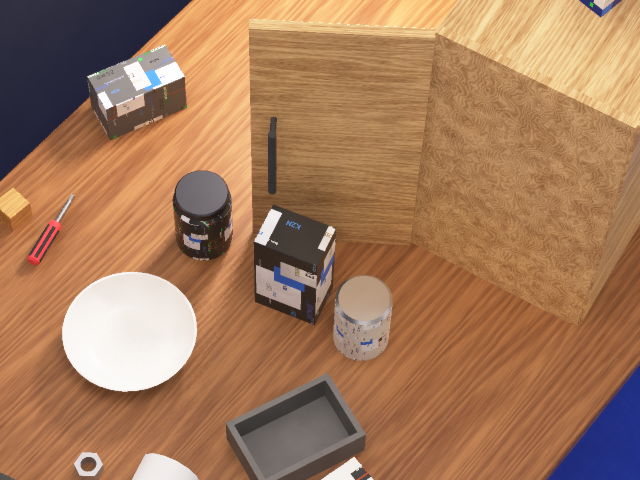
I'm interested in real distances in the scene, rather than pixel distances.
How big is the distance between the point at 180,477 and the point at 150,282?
23.94 inches

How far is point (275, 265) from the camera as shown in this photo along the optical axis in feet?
8.001

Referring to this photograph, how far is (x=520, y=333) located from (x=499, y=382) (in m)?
0.080

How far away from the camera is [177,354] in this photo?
249.2 centimetres

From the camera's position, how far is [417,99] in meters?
2.292

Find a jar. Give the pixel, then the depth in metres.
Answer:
(203,215), 2.479 metres

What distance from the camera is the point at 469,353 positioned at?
2.518 metres

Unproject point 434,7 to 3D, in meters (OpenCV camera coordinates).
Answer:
(0.170, -0.344, 2.805)

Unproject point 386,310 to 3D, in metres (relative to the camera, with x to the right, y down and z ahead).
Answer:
(0.085, 0.090, 2.424)

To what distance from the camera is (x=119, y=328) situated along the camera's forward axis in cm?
252.2

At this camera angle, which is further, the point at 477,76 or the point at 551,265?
the point at 551,265

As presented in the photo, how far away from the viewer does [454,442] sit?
245.3 centimetres

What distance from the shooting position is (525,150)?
2.277m

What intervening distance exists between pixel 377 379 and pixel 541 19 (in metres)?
0.561

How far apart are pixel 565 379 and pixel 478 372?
115 millimetres

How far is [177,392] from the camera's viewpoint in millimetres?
2481

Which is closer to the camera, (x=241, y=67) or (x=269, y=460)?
(x=269, y=460)

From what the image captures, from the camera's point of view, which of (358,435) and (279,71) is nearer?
(279,71)
